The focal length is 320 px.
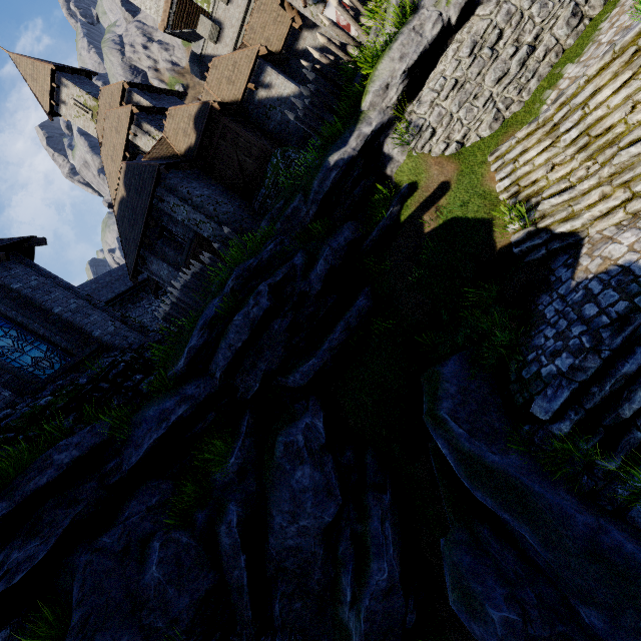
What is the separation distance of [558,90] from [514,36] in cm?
208

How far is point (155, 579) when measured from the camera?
6.68 meters

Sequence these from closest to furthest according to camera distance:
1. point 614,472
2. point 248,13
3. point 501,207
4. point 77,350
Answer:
point 614,472 → point 501,207 → point 77,350 → point 248,13

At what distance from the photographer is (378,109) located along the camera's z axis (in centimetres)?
1030

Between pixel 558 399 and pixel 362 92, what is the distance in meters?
11.2

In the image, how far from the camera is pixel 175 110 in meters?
17.9

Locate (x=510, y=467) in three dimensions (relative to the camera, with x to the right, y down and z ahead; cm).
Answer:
(310, 239, 523)

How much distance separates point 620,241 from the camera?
6.03m

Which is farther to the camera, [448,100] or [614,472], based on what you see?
[448,100]

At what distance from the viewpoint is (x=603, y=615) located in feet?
13.7

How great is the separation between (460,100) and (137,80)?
329ft

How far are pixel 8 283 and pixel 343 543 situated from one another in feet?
42.9

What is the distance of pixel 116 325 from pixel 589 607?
543 inches

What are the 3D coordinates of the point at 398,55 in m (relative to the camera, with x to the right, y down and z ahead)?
(2.31, -7.88, 9.53)

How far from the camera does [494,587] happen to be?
4.69 m

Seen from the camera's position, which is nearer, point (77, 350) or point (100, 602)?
point (100, 602)

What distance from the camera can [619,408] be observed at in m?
4.84

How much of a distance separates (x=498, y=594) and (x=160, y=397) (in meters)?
8.33

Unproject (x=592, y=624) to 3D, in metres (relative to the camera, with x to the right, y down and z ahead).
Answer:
(3.60, 4.02, 4.24)

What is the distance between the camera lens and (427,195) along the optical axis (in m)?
10.4

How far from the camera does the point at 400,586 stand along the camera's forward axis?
702cm

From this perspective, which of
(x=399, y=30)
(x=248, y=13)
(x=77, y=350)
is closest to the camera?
(x=399, y=30)

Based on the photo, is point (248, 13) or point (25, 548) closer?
point (25, 548)
